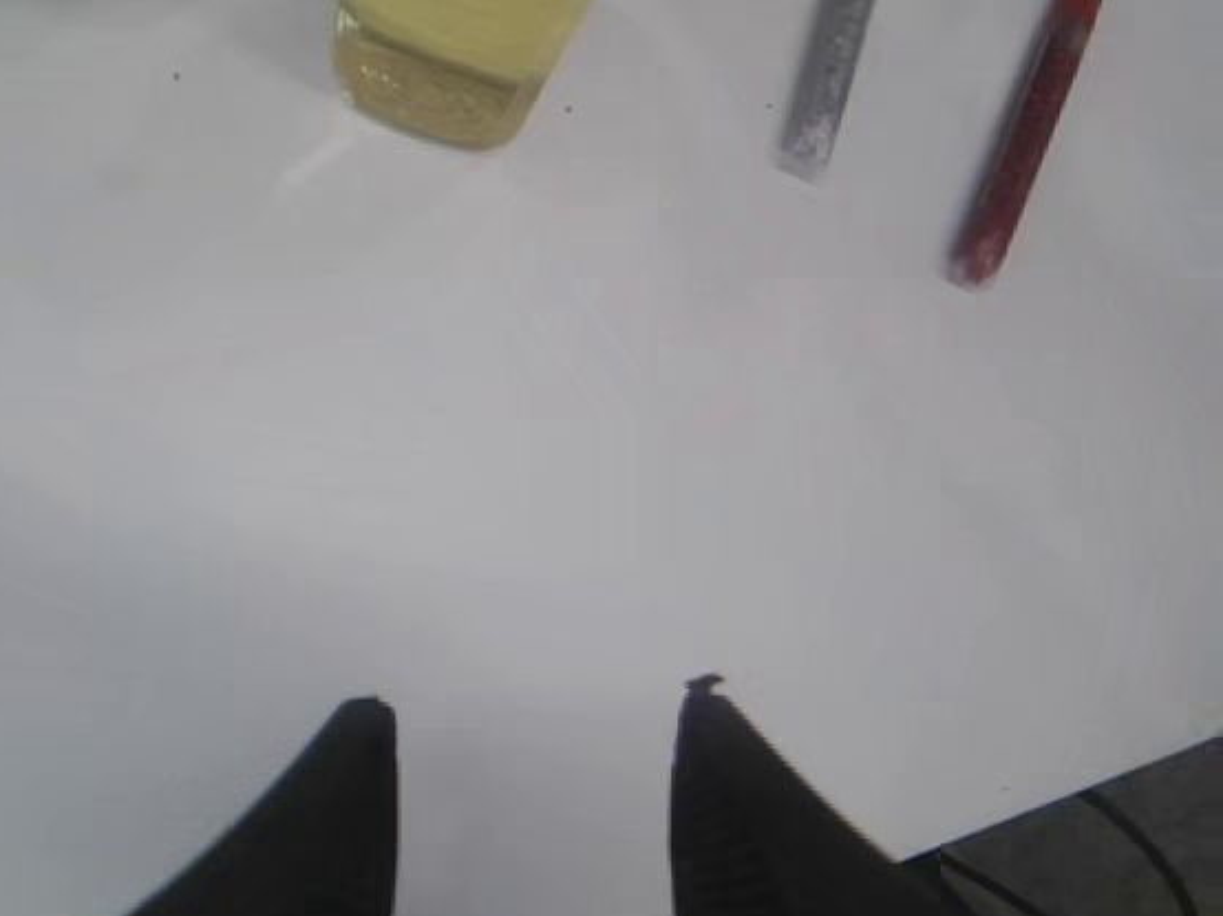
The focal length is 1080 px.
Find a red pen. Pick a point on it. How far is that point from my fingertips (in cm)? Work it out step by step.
Where the fingertips would meet: at (537, 776), depth ≈ 12.0 cm
Red pen: at (1025, 142), depth ≈ 35.9 cm
Ahead = object depth - fingertip depth = 35.9 - 12.0 = 23.9 cm
Right of the fingertips ≈ 16.4 cm
Down from the fingertips ≈ -14.6 cm
Distance = √(ahead² + right² + down²) = √(23.9² + 16.4² + (-14.6)²) = 32.5 cm
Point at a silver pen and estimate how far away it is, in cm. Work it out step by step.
Pixel: (826, 84)
Opposite edges: (797, 76), (848, 90)
Span in the image = √((848 - 797)² + (90 - 76)²) = 53 px
Actual span ≈ 1.7 cm
Distance = focal length × actual span / span in the image = 1080 × 1.7 / 53 = 34.6 cm
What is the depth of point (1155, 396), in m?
0.373
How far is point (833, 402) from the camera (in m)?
0.347
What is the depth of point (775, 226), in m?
0.347
